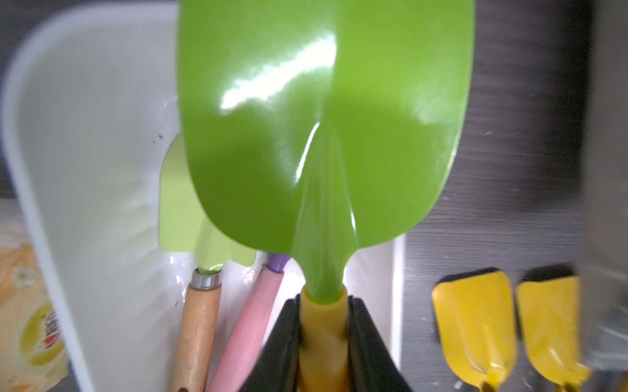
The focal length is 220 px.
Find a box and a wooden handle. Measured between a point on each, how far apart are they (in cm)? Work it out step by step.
Box: at (67, 136), depth ≈ 10.4 cm
Wooden handle: at (198, 323), depth ≈ 14.6 cm
Difference across the image ≈ 11.4 cm
Depth difference = 14.6 − 10.4 = 4.2 cm
Total distance = √(difference across the image² + depth difference²) = √(11.4² + 4.2²) = 12.1 cm
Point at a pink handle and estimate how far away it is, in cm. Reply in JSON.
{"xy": [244, 332], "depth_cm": 15.4}
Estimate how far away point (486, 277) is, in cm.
19.0
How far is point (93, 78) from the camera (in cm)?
9.9
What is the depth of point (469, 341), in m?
0.18
